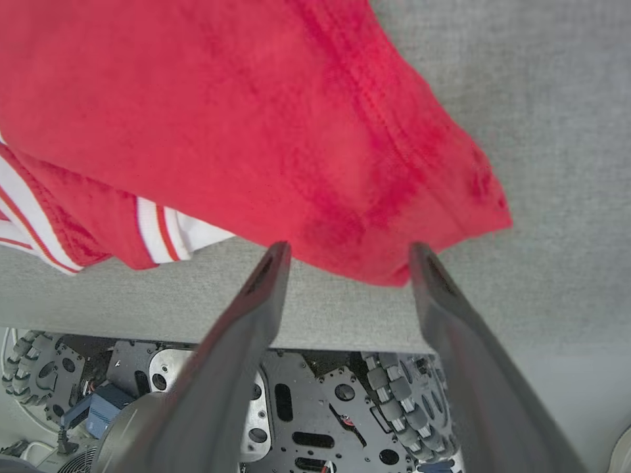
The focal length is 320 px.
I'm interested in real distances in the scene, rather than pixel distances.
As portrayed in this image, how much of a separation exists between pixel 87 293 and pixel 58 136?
0.100 metres

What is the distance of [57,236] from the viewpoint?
163 mm

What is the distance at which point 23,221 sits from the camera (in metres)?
0.164

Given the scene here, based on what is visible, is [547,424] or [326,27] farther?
[326,27]

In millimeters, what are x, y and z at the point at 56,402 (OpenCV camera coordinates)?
(-413, 265, 529)

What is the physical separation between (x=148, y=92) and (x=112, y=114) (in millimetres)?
19

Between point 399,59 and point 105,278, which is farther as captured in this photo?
point 105,278

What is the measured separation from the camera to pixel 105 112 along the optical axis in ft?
0.419

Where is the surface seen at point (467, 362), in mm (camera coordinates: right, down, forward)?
(33, 28, 67)

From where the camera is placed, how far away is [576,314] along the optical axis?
0.446 feet

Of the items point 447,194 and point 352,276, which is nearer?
point 447,194

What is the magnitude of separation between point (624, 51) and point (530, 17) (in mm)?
36

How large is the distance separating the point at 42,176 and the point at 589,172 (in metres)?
0.236

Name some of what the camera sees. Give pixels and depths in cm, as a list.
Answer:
- grey cushion (614, 131): 10.6 cm
- garment (221, 99): 12.1 cm

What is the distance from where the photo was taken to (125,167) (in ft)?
0.460

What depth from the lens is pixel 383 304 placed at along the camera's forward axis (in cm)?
15.2

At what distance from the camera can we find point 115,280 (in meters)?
0.185

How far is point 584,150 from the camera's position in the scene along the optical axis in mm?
111
